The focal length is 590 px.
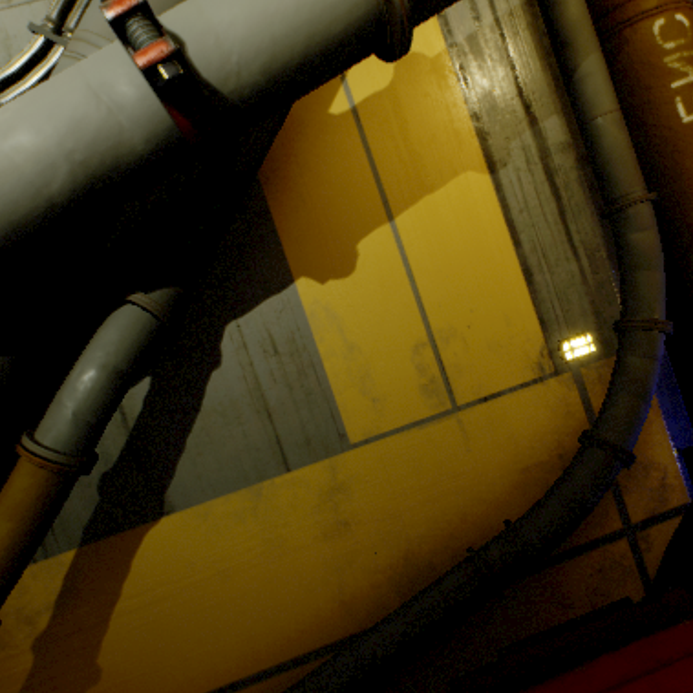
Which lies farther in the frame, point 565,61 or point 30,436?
point 565,61

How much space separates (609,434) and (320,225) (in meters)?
2.04

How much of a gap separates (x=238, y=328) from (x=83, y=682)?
2.13 m

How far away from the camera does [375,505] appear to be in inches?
134

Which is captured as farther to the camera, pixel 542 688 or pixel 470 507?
pixel 470 507

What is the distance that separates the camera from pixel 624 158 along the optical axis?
3220 millimetres

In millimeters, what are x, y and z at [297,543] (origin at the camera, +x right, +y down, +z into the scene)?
(-268, 1142, 3388)

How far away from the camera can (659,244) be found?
3.23m

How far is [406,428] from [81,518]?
1874 millimetres

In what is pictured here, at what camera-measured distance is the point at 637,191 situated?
127 inches

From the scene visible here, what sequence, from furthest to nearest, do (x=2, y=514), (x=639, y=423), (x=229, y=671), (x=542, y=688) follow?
(x=229, y=671) > (x=639, y=423) > (x=2, y=514) > (x=542, y=688)

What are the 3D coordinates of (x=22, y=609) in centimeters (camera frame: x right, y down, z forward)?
(-175, 145, 337)

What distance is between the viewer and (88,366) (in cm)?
276

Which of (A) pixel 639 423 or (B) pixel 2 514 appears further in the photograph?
(A) pixel 639 423

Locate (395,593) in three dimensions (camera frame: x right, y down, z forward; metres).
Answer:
(0.30, 1.45, 3.38)

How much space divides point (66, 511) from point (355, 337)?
186cm

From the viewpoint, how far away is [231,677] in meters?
3.36

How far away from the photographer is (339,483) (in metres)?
3.40

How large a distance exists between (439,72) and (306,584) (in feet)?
10.2

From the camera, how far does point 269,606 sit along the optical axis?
3374mm

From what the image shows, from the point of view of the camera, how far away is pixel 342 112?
3.49 m

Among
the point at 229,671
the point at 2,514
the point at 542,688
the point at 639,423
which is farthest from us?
the point at 229,671

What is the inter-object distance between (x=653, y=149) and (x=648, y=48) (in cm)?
57
